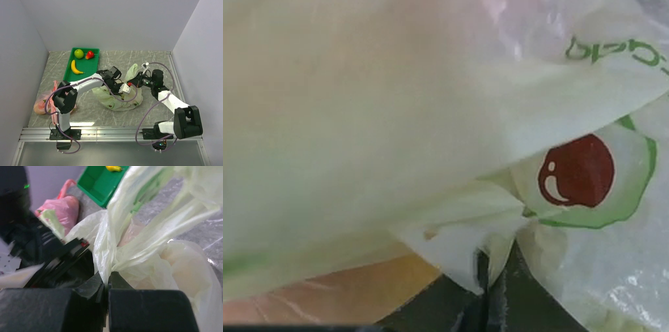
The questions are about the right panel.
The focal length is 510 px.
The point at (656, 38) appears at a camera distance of 8.3 in.
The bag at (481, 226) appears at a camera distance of 5.1 in.
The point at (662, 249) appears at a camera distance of 4.7 in.
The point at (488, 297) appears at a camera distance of 3.7 in.
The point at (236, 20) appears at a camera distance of 9.0 in.
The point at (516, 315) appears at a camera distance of 3.3 in.
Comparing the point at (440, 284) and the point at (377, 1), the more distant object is the point at (377, 1).
